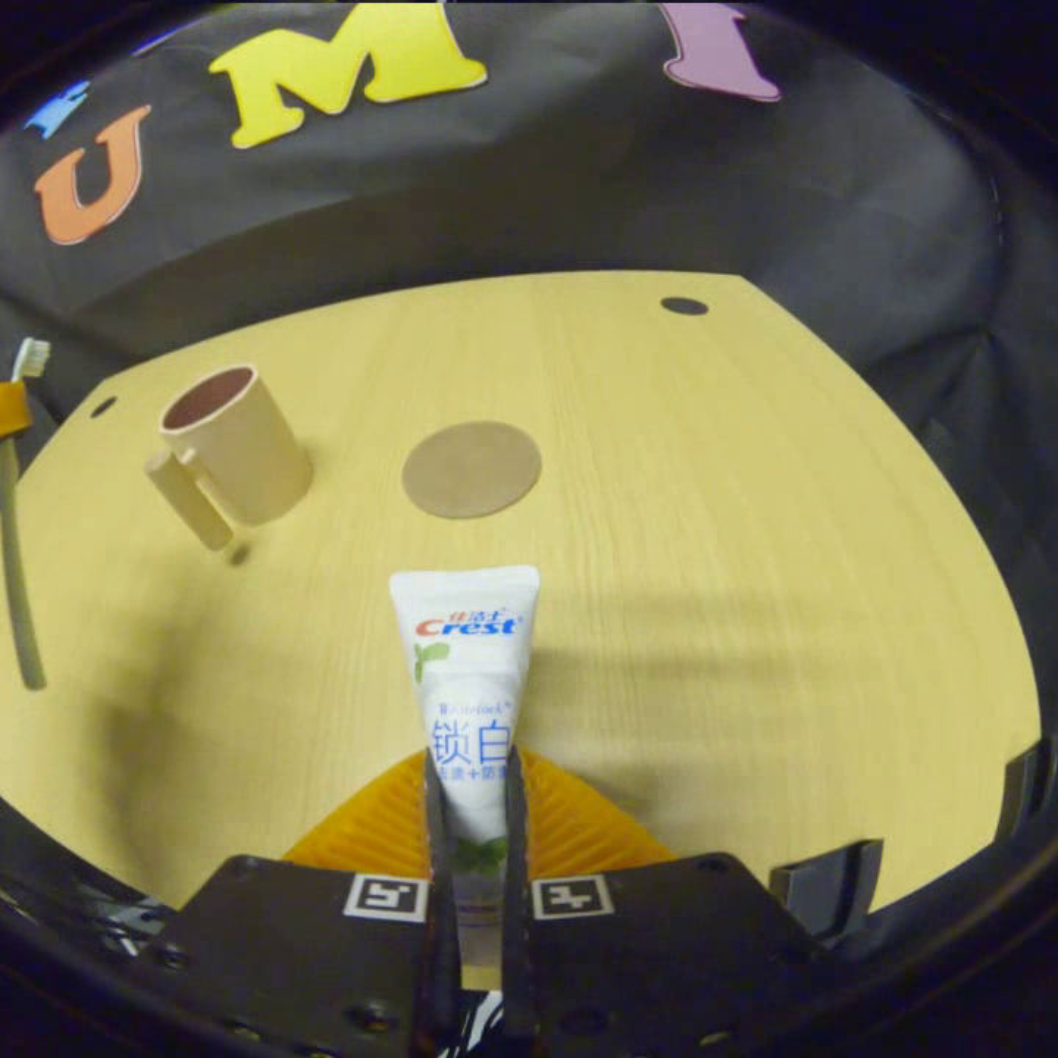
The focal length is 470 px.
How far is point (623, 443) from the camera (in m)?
0.304
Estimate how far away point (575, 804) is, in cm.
10.1
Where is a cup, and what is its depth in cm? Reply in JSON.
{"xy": [229, 450], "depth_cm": 26.0}
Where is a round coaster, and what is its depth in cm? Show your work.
Position in the image: (472, 468)
Opposite edges: (403, 470), (540, 470)
Apparent size = 540 − 403 = 137 px
Physical size ≈ 9.2 cm
Distance = focal length × physical size ÷ apparent size = 470 × 9.2 ÷ 137 = 31.6 cm
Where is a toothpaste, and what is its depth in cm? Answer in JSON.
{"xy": [465, 612], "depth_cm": 14.8}
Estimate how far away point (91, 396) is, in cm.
63.4
